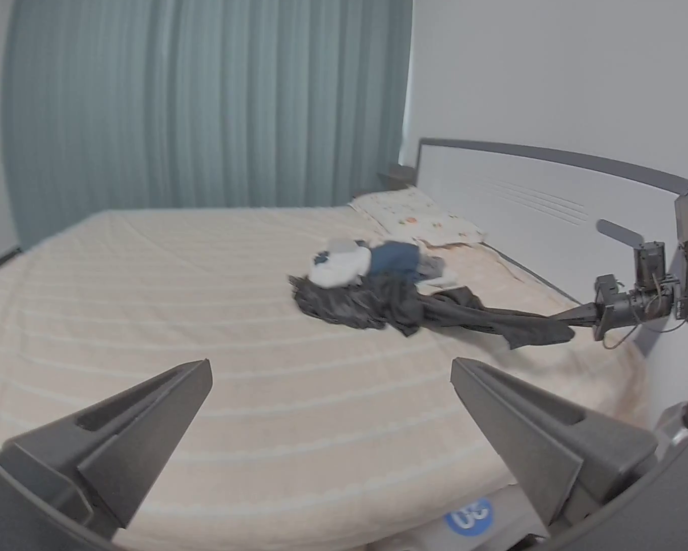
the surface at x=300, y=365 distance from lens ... 49.0 centimeters
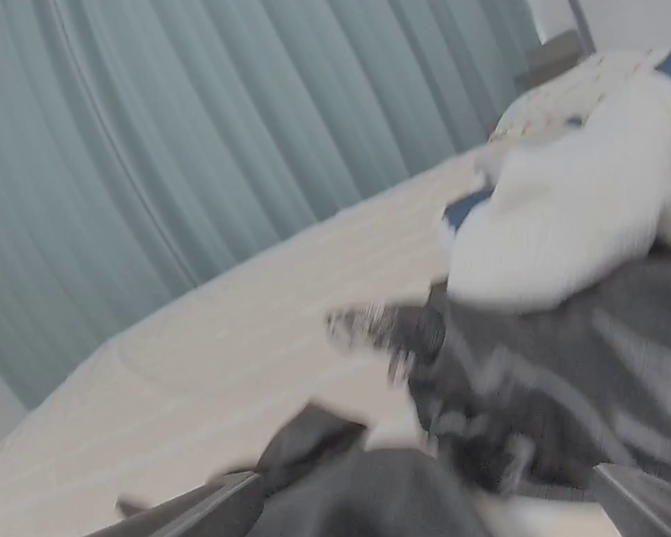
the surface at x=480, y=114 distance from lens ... 130.3 centimeters
